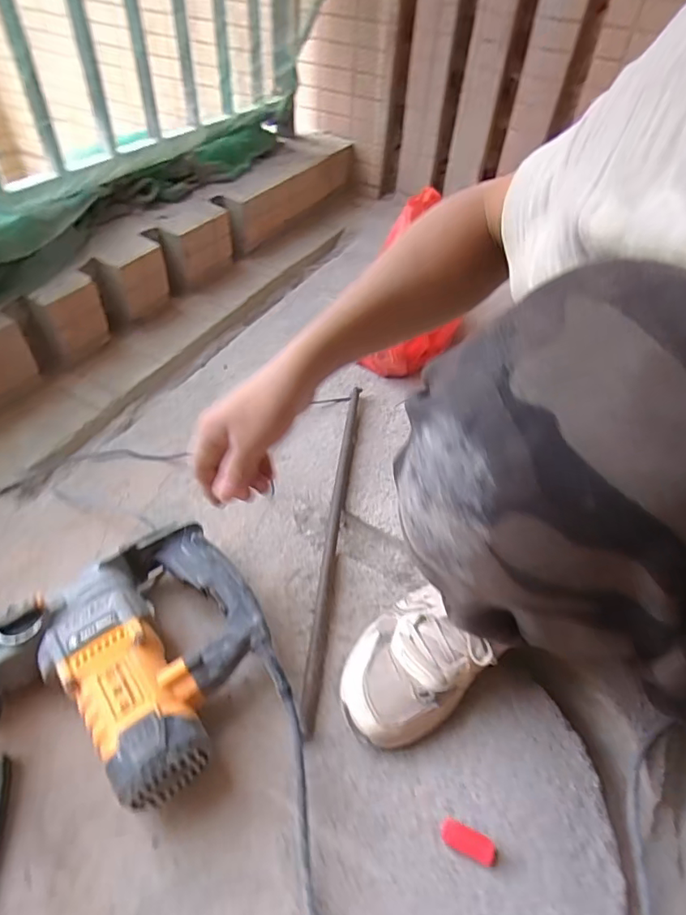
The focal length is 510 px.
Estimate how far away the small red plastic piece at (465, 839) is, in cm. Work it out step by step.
Opposite edges: (440, 827), (497, 858)
Actual span ≈ 5.8 cm
Span in the image = √((497 - 440)² + (858 - 827)²) = 65 px
Depth = focal length · actual span / span in the image = 510 · 5.8 / 65 = 45.5 cm
